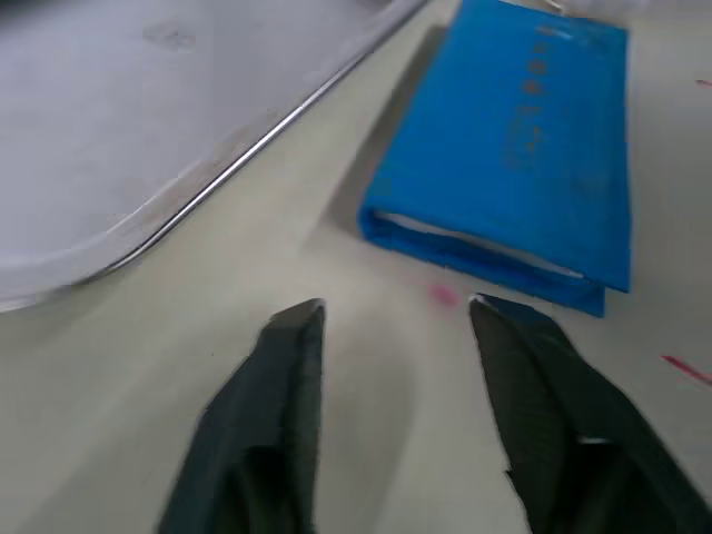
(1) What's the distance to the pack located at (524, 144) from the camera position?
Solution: 16.5 centimeters
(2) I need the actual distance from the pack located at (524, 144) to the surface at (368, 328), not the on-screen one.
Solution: 9.3 centimeters
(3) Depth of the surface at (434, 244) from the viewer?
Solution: 14.8 centimeters
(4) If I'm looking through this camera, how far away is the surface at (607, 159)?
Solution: 16.5 centimeters
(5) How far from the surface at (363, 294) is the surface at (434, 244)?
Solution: 2.9 centimeters
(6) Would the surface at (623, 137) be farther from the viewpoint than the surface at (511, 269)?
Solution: yep
